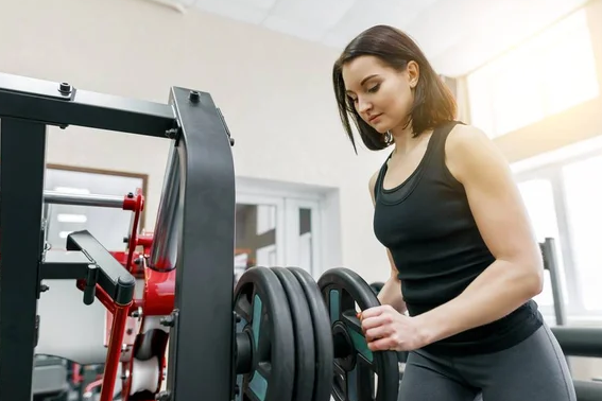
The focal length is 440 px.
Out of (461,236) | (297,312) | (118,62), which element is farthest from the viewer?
(118,62)

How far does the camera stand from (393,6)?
2.73 m

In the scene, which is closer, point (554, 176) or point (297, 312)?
point (297, 312)

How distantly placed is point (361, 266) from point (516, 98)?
1.62 meters

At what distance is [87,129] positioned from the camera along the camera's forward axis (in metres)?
2.23

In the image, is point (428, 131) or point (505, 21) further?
point (505, 21)

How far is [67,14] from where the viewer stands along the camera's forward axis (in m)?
2.34

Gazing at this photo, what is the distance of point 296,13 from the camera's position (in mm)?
2748

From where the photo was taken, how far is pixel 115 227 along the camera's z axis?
2.16 m

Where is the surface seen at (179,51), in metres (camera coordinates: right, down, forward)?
(-0.71, -0.87, 2.58)

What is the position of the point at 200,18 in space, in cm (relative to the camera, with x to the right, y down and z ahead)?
(-62, -112, 270)

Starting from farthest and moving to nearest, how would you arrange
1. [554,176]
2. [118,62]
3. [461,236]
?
[554,176]
[118,62]
[461,236]

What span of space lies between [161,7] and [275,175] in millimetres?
1190

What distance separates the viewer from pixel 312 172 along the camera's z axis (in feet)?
9.12

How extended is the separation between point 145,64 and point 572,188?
2655mm

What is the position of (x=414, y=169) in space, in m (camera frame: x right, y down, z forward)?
(0.22, -0.06, 0.84)

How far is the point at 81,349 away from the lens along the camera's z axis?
2.01 metres

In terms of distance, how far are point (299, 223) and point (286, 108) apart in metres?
0.75

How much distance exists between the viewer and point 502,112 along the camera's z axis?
125 inches

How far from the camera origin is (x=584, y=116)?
250cm

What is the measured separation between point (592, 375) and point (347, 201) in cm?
169

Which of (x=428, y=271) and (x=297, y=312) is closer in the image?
(x=297, y=312)

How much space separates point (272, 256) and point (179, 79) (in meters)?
1.19
